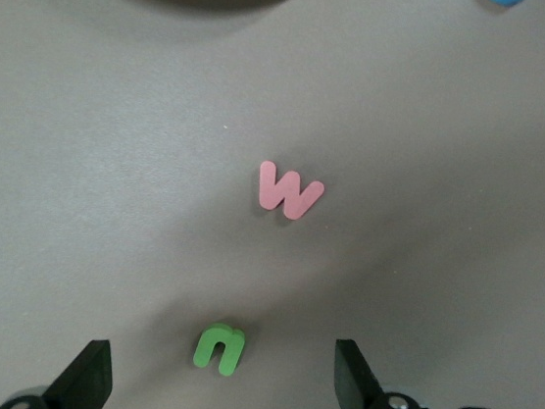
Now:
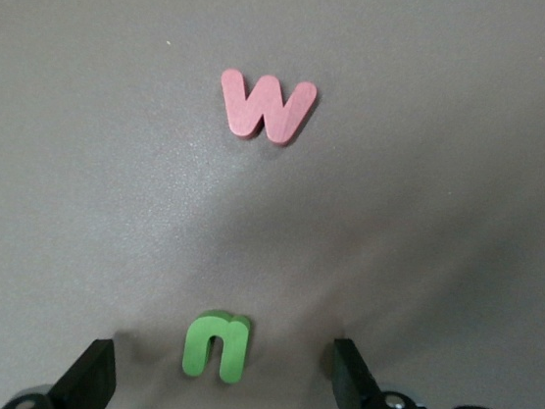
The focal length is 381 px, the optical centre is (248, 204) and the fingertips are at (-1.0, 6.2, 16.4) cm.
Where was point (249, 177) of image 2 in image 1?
[264, 235]
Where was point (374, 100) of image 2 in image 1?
[361, 201]
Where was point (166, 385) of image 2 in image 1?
[175, 370]
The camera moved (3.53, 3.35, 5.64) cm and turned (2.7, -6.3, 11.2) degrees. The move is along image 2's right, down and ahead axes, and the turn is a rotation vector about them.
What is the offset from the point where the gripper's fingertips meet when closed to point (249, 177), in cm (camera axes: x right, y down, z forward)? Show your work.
In image 1: (264, 235)
Lens distortion: small
Without the rotation = (264, 235) rotated by (-2.7, 6.3, -11.2) degrees = (314, 246)
Shift in y = 246 - 177 = 69 px
Pixels from centre = 246 - 204 = 42 px
Depth = (focal length * move down - pixels from centre * move ahead) / shift = (381 * 3.35 - 42 * 5.64) / 69 = (1276.35 - 236.88) / 69 = 1039.47 / 69 = 15.1 cm
Right of the camera = (x - centre x) * depth / focal length = (249 - 248) * 15.1 / 381 = 0.0 cm
Down from the camera = (y - centre y) * depth / focal length = (177 - 204) * 15.1 / 381 = -1.1 cm
Offset = (right, down, depth) - fingertips = (0.0, -1.1, 15.1) - (-1.0, 6.2, 16.4) = (1.0, -7.3, -1.3) cm
If I closed now, would that point be between the fingertips? no
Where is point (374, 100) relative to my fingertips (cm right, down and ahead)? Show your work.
In image 1: (361, 201)
Lens distortion: small
Without the rotation = (361, 201) rotated by (-2.7, 6.3, -11.2) degrees = (407, 192)
Shift in y = 192 - 100 = 92 px
Pixels from centre = 192 - 204 = -12 px
Depth = (focal length * move down - pixels from centre * move ahead) / shift = (381 * 3.35 - (-12) * 5.64) / 92 = (1276.35 - (-67.68)) / 92 = 1344.03 / 92 = 14.6 cm
Right of the camera = (x - centre x) * depth / focal length = (374 - 248) * 14.6 / 381 = 4.8 cm
Down from the camera = (y - centre y) * depth / focal length = (100 - 204) * 14.6 / 381 = -4.0 cm
Offset = (right, down, depth) - fingertips = (4.8, -4.0, 14.6) - (-1.0, 6.2, 16.4) = (5.8, -10.2, -1.8) cm
If I closed now, would that point be between the fingertips? no
